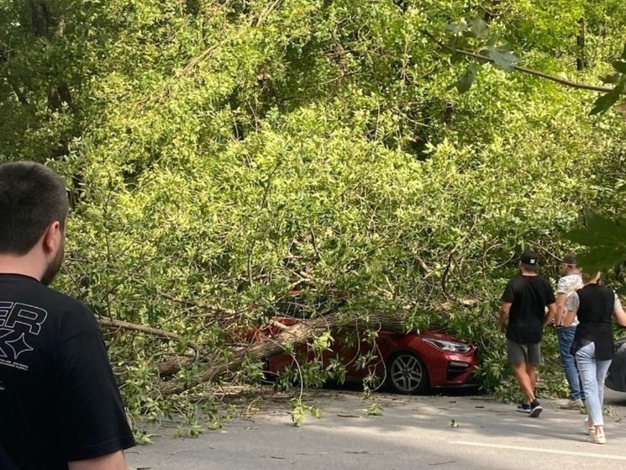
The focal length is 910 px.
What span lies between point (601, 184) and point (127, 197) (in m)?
5.56

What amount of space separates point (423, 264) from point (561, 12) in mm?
9588

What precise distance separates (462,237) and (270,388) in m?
3.19

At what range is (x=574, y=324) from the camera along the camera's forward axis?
1031 centimetres

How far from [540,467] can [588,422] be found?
1.29 m

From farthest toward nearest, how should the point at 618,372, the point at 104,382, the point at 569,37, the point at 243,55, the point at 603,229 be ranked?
the point at 569,37
the point at 243,55
the point at 618,372
the point at 104,382
the point at 603,229

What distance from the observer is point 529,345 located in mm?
9743

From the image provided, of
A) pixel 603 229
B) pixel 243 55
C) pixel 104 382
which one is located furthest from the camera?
pixel 243 55

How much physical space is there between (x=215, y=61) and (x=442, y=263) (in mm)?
5701

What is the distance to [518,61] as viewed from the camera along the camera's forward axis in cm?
211

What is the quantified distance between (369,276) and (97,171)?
3.08 meters

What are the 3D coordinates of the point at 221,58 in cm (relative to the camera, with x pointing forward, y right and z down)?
(1430, -144, -278)

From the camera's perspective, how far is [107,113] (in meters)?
14.5

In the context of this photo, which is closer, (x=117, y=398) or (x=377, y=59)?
(x=117, y=398)

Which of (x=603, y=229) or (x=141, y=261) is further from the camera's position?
(x=141, y=261)

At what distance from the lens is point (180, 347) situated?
9.01 metres

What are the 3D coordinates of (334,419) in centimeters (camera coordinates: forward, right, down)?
(975, 23, 198)

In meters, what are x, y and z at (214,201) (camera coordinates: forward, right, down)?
(10.37, -1.12, -0.38)

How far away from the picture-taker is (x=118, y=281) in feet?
29.1

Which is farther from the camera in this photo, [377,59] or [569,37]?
[569,37]

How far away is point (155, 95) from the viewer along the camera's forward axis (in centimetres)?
1398

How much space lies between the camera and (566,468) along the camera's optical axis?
7.19m

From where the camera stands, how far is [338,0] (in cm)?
1551
